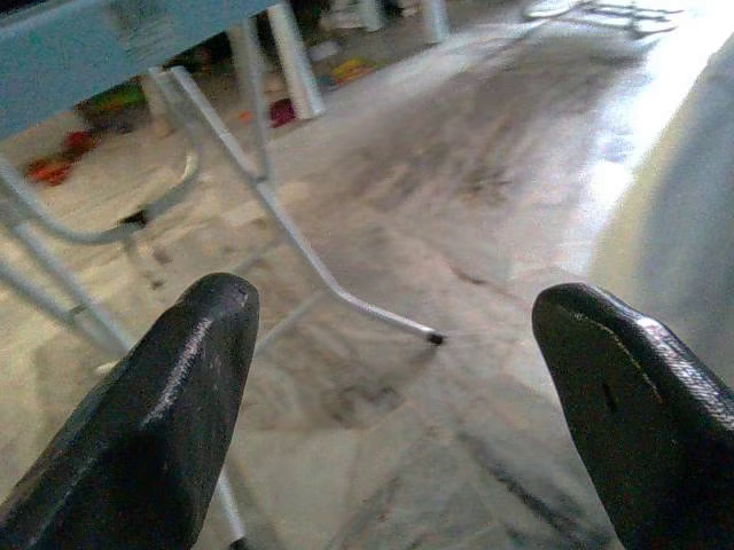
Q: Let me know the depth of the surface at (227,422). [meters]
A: 0.083 meters from the camera.
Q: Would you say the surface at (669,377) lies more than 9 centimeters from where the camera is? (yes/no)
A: No
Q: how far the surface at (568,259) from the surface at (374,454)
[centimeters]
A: It comes to 55.7 centimeters.
